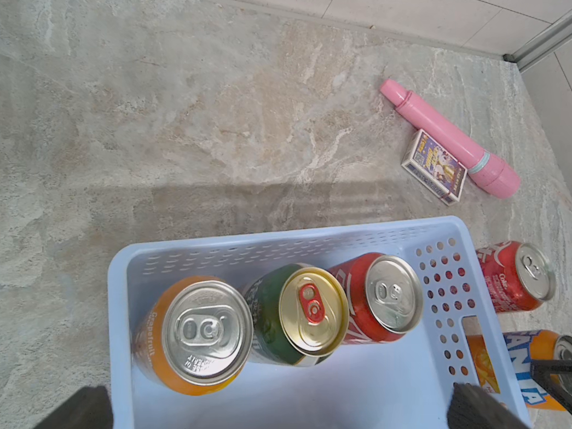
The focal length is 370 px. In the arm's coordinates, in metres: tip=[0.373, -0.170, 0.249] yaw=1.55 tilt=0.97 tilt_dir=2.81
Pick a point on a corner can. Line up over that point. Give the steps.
Corner can: pixel (195, 333)
Where the gripper would land: (186, 384)
Offset right in the picture ≈ 0.003 m
Offset up in the picture ≈ 0.023 m
Picture right, in the arm's axes = (cos(yaw), sin(yaw)) = (cos(1.55), sin(1.55)) = (0.021, 1.000)
Picture up, in the arm's axes = (-sin(yaw), cos(yaw)) = (-1.000, 0.021)
Move = offset right × picture right + offset up × picture up = 0.003 × (0.021, 1.000) + 0.023 × (-1.000, 0.021) = (-0.023, 0.003) m
New position = tip + move = (0.373, -0.170) + (-0.023, 0.003) = (0.350, -0.167) m
Length of the move = √((-0.023)² + 0.003²) = 0.023 m
Lined up before the move (within 0.02 m)? 0.023 ≥ 0.02, so no
